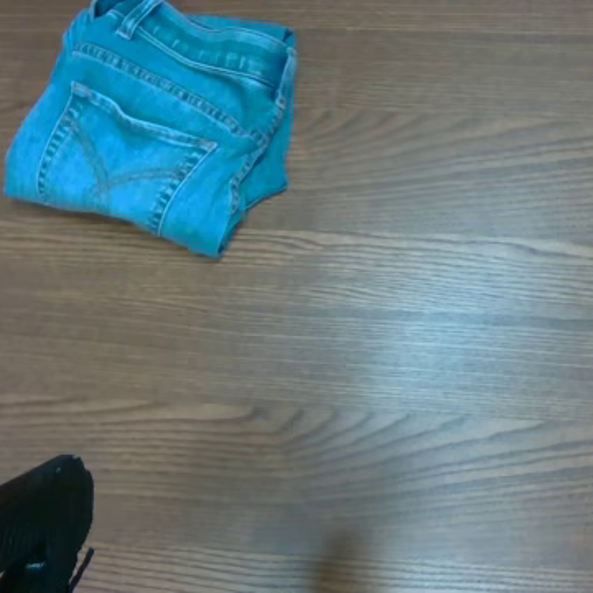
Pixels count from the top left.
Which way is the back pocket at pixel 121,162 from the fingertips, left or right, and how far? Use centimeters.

Left 19.4 centimeters.

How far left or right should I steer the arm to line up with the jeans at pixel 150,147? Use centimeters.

Left 17.0 centimeters.

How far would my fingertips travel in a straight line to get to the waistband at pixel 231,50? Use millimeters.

445 millimeters.

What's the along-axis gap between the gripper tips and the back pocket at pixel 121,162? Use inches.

15.3 inches.

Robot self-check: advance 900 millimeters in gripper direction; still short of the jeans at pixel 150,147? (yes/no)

No.

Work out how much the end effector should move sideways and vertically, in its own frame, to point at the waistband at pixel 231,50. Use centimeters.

Left 9.9 centimeters and up 6.2 centimeters.

